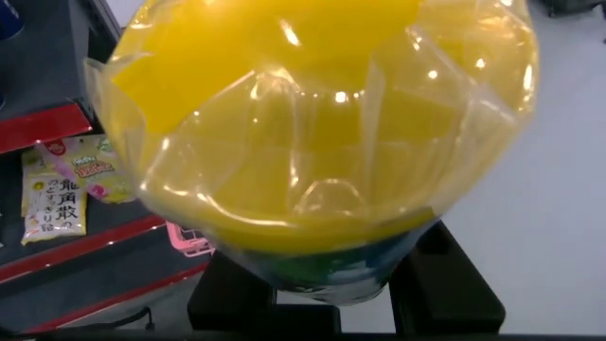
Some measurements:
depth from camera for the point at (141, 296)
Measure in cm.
107

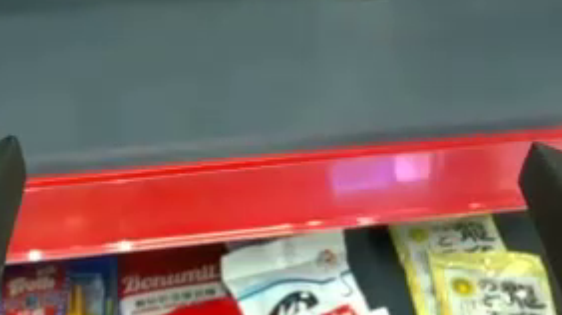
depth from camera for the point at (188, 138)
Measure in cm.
31

